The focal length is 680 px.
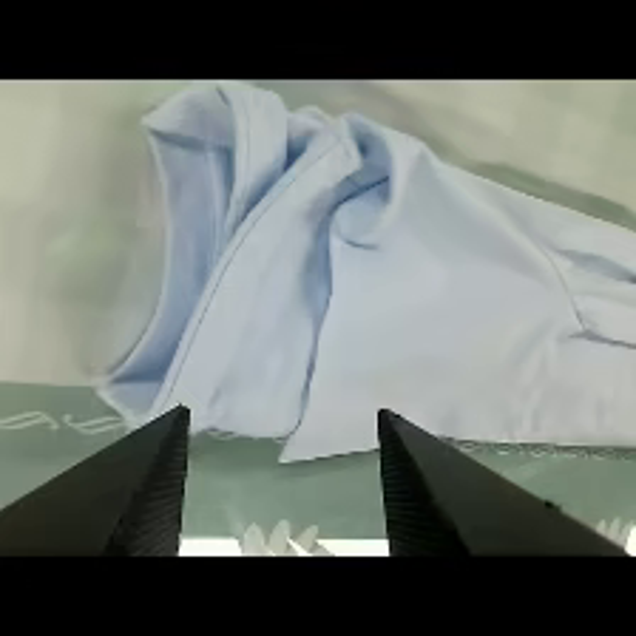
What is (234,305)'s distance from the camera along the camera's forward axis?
0.338m

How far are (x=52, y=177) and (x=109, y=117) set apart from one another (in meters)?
0.034

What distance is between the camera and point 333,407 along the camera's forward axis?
0.383 meters

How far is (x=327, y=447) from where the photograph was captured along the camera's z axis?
382 millimetres

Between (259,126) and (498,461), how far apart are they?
0.281 meters

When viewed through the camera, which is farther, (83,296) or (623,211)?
(623,211)

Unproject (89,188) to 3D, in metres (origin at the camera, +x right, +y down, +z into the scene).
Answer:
(-0.088, -0.060, 0.290)

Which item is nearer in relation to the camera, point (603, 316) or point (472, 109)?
point (472, 109)

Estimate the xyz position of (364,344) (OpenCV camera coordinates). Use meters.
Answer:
(0.038, 0.009, 0.382)

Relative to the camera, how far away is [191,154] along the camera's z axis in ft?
1.000

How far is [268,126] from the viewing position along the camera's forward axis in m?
0.314

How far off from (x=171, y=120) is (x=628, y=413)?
0.404m

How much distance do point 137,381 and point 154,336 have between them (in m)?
0.024

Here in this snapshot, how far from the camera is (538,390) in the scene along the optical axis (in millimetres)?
459

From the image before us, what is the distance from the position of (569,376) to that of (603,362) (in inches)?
1.28

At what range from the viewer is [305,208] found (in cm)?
33.9

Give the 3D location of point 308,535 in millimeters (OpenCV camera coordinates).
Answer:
(7, 122, 403)

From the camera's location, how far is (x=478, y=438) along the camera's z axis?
446 mm

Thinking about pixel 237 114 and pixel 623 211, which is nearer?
pixel 237 114

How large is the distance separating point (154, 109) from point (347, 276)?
0.429 feet

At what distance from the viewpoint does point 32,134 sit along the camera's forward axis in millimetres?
274
